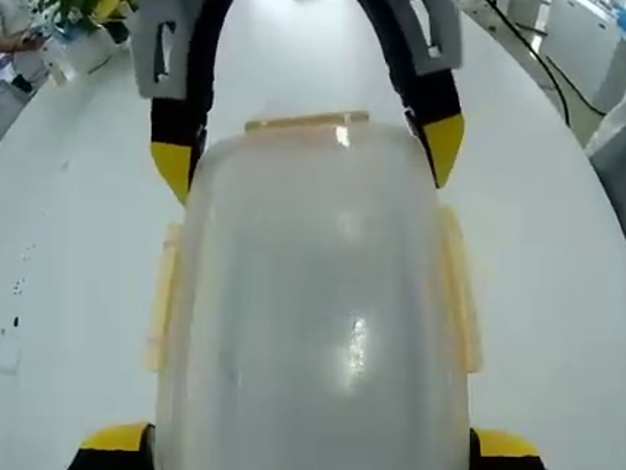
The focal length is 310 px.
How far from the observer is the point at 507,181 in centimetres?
20.9

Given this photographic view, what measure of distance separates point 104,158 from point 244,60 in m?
0.21

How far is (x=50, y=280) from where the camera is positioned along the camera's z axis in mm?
217

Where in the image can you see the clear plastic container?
[317,320]

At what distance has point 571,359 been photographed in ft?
0.45

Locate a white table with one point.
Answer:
(40, 262)

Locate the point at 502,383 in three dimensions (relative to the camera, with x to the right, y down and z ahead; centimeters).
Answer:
(11.0, 8.0, 13.8)

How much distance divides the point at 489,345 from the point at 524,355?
2.7cm

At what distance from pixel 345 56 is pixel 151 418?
39.4 centimetres

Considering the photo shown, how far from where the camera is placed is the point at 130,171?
266mm

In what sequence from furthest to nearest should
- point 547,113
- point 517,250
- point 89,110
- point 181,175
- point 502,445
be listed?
point 89,110, point 547,113, point 517,250, point 181,175, point 502,445

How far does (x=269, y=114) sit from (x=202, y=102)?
16.9 centimetres

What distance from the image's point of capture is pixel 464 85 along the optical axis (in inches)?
10.96

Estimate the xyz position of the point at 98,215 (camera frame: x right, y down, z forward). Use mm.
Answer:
(-204, -28, 245)

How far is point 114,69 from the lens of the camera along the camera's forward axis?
18.22 inches

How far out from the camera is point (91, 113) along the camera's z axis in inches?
14.75

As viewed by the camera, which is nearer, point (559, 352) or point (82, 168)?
point (559, 352)

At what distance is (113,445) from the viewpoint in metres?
0.06

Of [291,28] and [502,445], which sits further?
[291,28]
